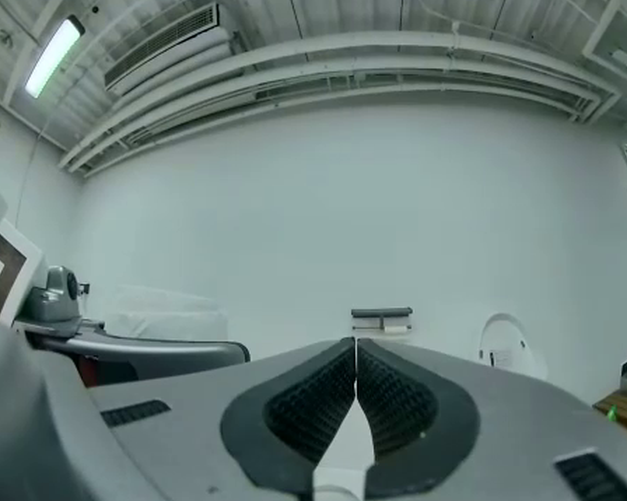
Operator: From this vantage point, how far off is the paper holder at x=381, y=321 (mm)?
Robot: 1020 millimetres
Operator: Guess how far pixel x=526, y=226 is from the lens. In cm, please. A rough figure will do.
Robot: 93 centimetres
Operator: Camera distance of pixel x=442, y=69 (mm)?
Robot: 1062 millimetres
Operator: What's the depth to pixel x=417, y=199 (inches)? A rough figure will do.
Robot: 46 inches
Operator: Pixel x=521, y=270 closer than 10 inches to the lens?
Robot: nope
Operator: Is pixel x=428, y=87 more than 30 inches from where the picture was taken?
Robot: yep
